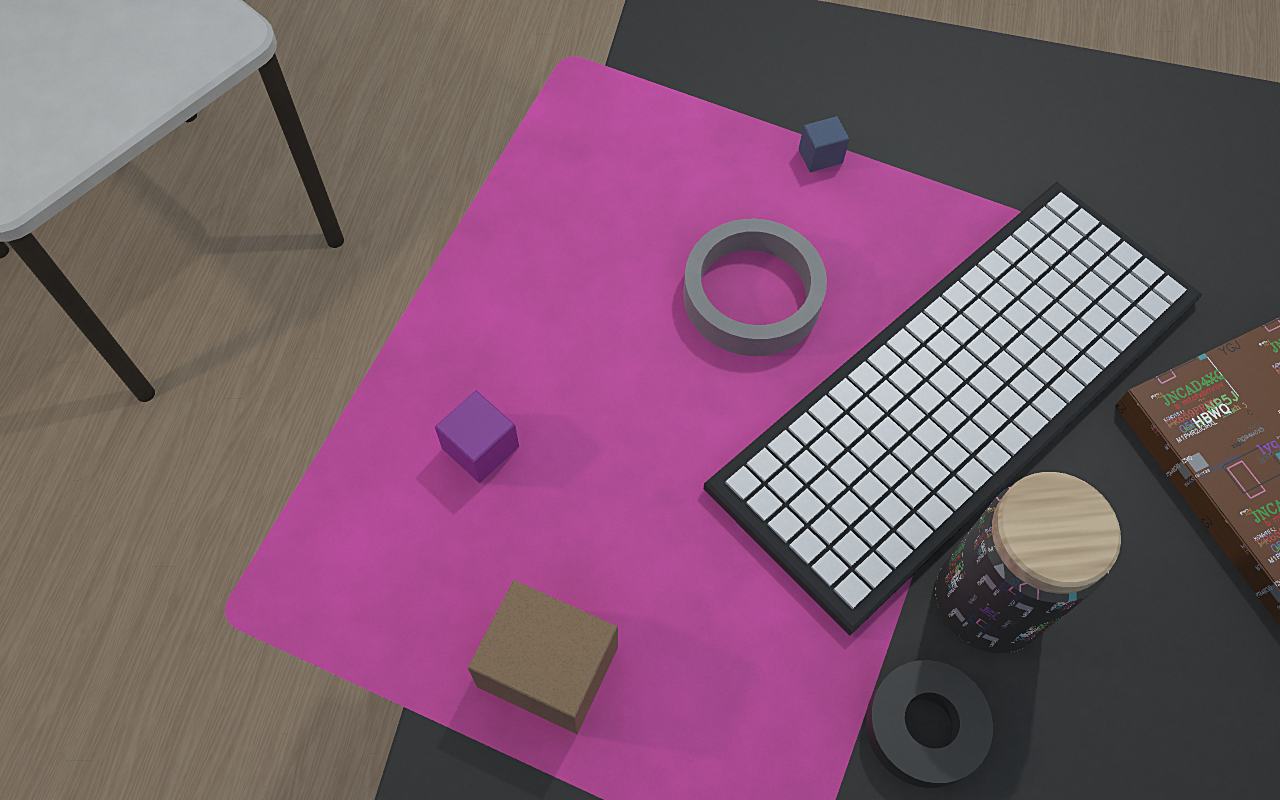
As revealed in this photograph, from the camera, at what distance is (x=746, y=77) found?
2.997 feet

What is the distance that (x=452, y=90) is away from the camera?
2.051m

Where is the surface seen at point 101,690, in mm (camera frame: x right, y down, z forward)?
(-728, 393, 1580)

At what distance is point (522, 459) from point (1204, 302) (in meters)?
0.493

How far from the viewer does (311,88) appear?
6.720 ft

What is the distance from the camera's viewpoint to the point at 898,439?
758 mm

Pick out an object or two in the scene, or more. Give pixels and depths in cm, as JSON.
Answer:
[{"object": "cube", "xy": [477, 436], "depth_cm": 73.3}, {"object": "block", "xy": [823, 144], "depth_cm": 84.8}]

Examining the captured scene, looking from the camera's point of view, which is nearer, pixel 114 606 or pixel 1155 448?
pixel 1155 448

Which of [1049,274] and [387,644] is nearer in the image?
[387,644]

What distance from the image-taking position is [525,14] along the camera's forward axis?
6.998ft

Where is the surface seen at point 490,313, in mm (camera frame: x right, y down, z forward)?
(-104, -60, 815)

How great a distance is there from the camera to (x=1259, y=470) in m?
0.746

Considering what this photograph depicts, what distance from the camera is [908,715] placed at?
27.42 inches

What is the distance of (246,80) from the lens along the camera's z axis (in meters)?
2.054

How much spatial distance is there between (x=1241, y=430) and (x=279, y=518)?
2.042ft

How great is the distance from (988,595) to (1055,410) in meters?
0.180

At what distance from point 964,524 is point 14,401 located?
1.547 m

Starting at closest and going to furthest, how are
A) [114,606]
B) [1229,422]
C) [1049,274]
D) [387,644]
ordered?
[387,644], [1229,422], [1049,274], [114,606]
